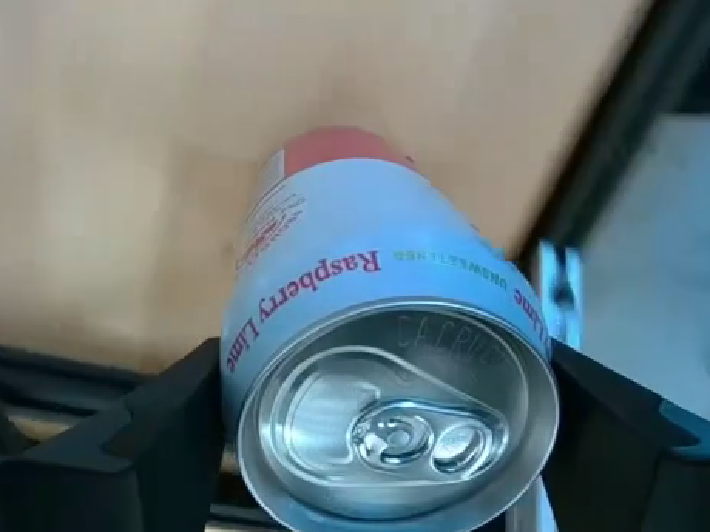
i need the depth for the spot at x=432, y=518
[cm] A rough figure will do. Answer in JSON.
=> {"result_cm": 9}
Can you tell how far the spot at x=260, y=326 is from the camera? [cm] A rough figure will do. Answer in JSON.
=> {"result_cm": 8}
quick check: the spot at x=474, y=478 or the spot at x=601, y=353 closer to cam? Answer in JSON.
=> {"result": "spot at x=474, y=478"}
